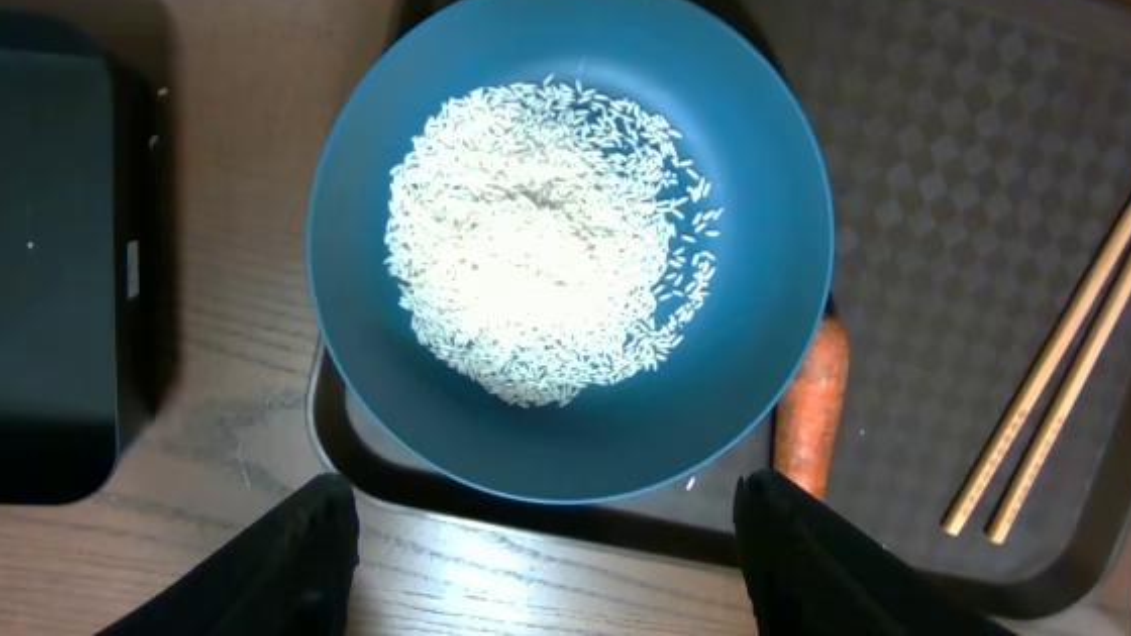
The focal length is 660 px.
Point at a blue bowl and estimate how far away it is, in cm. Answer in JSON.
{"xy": [604, 31], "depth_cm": 26.8}
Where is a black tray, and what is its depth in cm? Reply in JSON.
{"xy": [990, 87], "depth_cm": 30.6}
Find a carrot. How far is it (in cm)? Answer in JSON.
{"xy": [810, 406], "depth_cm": 29.2}
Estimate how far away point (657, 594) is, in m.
0.328
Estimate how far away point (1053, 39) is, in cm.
30.6
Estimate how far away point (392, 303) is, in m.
0.287
